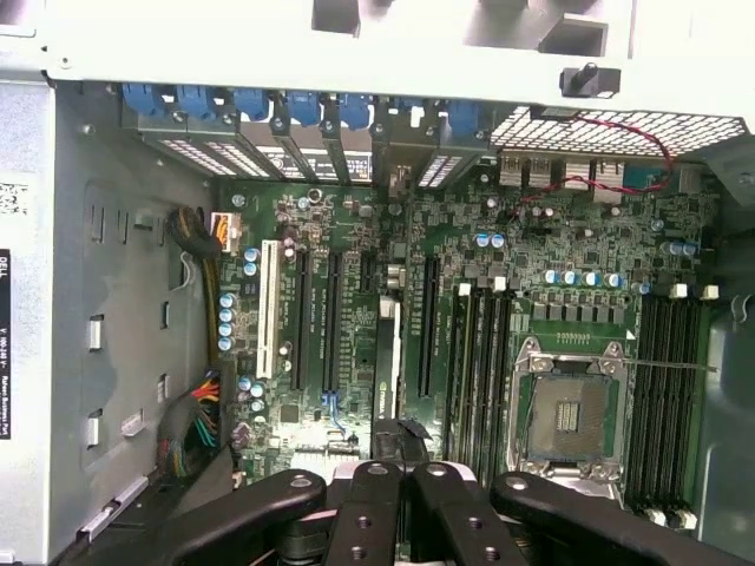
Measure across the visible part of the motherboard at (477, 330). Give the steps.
Physical span ~ 31.1 cm
Opposite edges: (220, 319), (699, 340)
Span in pixels = sqrt((699 - 220)**2 + (340 - 319)**2) = 479 px
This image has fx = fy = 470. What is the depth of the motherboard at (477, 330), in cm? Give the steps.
Distance = focal length * physical span / span in pixels = 470 * 31.1 / 479 = 30.5 cm
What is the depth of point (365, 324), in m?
0.301
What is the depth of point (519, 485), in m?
0.099
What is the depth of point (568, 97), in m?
0.148
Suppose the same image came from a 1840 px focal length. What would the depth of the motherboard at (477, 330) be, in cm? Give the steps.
Distance = focal length * physical span / span in pixels = 1840 * 31.1 / 479 = 119.5 cm
